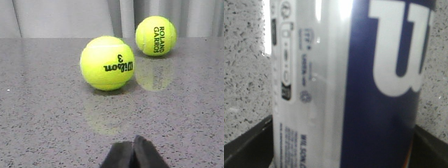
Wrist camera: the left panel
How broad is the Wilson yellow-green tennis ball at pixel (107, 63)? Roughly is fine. 67 millimetres
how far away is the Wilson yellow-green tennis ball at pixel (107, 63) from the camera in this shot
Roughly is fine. 346 millimetres
